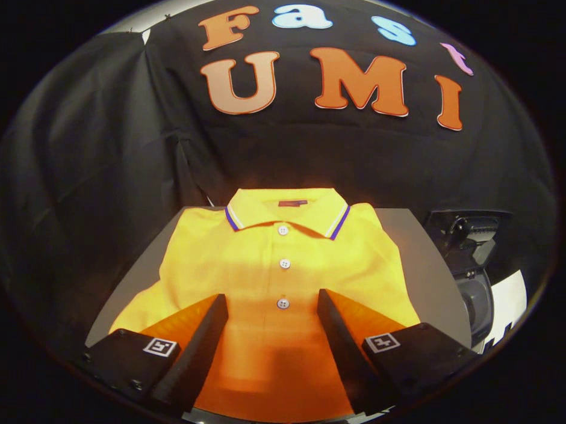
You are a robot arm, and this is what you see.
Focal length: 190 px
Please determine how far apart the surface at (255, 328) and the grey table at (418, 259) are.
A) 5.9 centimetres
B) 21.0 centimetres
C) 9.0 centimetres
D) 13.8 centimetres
B
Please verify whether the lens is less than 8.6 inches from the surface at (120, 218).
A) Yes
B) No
B
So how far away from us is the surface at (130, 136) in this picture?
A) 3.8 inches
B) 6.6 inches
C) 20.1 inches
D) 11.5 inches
C
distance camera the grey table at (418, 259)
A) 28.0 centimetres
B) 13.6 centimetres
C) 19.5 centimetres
C
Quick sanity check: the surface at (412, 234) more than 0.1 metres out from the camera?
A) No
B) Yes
B
